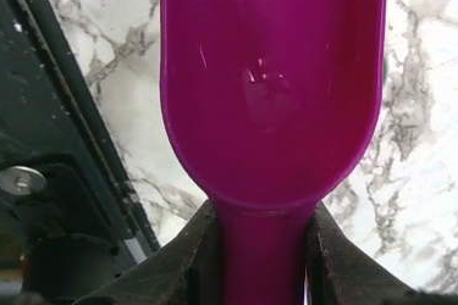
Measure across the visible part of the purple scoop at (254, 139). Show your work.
True size ≈ 5.2 cm
Opposite edges: (170, 139), (369, 139)
Size in pixels = 369 − 170 = 199 px
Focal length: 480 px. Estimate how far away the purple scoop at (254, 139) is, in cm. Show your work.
Depth = focal length × true size / size in pixels = 480 × 5.2 / 199 = 12.5 cm
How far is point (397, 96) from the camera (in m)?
0.329
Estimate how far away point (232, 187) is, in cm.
12.1
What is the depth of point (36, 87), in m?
0.278
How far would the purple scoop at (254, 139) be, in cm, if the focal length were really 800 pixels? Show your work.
Depth = focal length × true size / size in pixels = 800 × 5.2 / 199 = 20.9 cm
